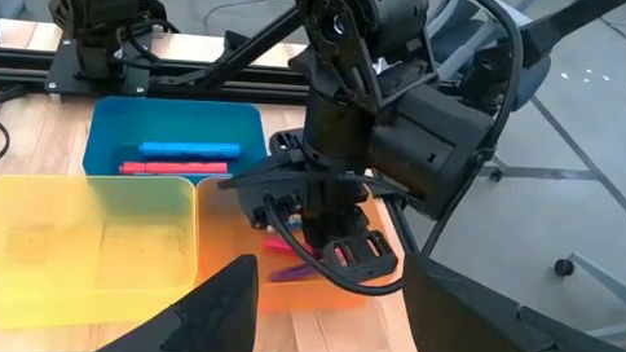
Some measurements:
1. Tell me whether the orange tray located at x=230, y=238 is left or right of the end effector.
Left!
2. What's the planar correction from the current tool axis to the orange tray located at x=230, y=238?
You'd move 3.2 inches to the left and 5.4 inches down.
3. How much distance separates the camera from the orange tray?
18.1 inches from the camera.
